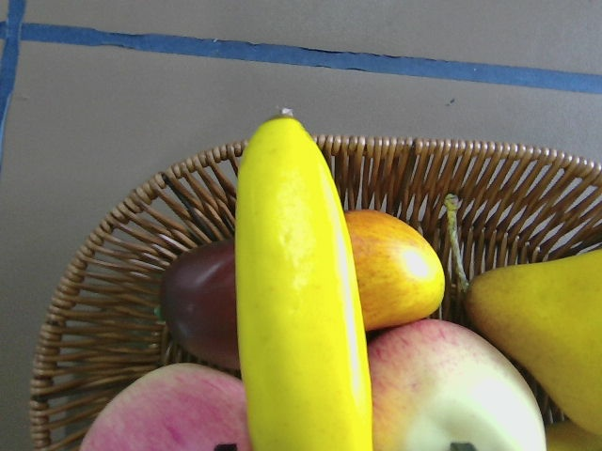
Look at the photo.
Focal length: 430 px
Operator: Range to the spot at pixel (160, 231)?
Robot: Roughly 20.2 cm from the viewpoint.
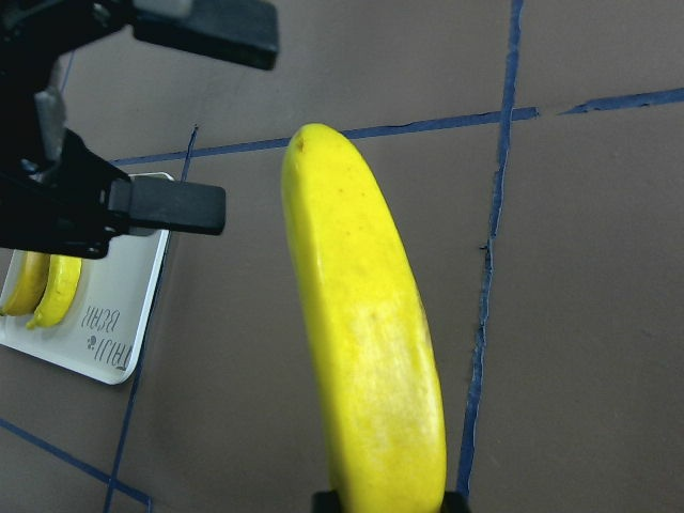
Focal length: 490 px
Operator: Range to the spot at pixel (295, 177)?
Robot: Roughly 15.4 cm from the viewpoint.
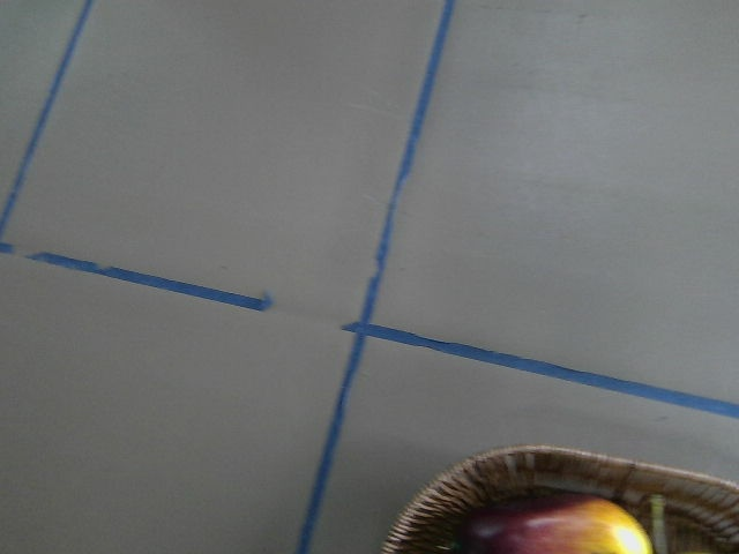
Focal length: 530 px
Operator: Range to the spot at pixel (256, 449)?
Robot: Roughly 45.2 cm from the viewpoint.
